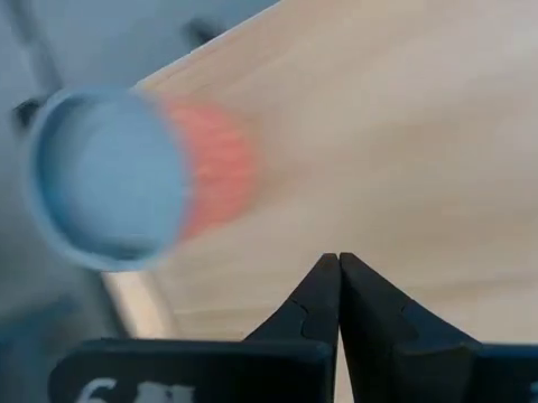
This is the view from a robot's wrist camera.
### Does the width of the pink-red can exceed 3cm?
yep

